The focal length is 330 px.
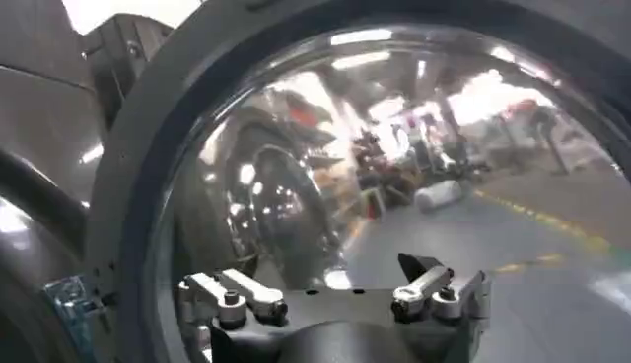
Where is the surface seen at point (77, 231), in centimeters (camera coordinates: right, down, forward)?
(-24.2, 4.6, 32.7)

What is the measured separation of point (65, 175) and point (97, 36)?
0.988 feet

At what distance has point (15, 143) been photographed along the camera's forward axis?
30.1 cm

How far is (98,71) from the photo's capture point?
0.52 meters

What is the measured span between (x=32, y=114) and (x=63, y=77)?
7.6 cm

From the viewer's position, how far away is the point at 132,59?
1.657 ft

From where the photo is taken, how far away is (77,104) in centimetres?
38.3

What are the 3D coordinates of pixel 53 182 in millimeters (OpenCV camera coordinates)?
(-263, -3, 323)

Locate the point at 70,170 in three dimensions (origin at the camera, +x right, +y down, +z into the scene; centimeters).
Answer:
(-26.3, -1.7, 34.5)

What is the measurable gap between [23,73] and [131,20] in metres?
0.24

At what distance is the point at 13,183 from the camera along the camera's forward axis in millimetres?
293

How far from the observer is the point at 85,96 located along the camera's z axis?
0.40m

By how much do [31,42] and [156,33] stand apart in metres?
0.22

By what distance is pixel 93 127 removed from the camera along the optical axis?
393 mm

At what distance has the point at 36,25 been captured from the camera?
1.205 ft

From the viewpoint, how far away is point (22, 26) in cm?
35.0

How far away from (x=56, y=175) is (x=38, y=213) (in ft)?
0.15

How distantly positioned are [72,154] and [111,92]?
0.20 meters
